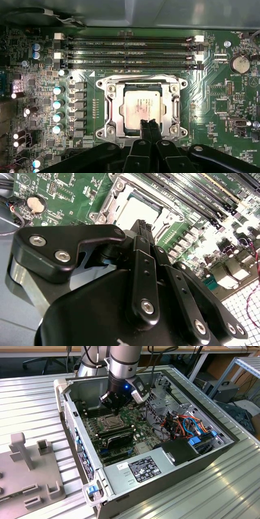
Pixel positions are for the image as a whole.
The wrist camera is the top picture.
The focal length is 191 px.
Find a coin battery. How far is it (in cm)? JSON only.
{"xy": [239, 63], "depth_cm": 21.7}
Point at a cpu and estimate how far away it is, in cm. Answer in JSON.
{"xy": [139, 106], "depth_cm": 20.8}
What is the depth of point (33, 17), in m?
0.18
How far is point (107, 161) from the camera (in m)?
0.10
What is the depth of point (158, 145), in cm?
11.3
